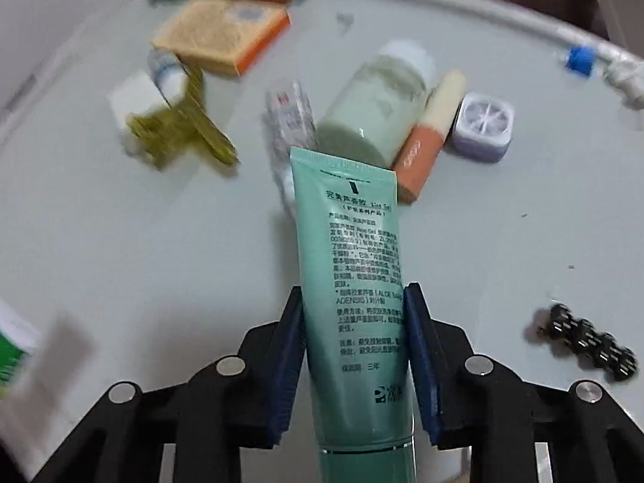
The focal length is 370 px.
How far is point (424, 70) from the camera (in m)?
0.181
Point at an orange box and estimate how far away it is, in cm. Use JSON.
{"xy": [219, 33], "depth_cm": 23.5}
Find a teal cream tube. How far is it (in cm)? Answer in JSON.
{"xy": [357, 296], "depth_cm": 10.1}
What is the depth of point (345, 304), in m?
0.099
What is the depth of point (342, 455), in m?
0.086
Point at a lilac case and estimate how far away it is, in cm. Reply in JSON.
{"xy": [483, 126], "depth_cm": 18.1}
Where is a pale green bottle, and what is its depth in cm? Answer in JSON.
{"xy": [378, 105], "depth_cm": 16.7}
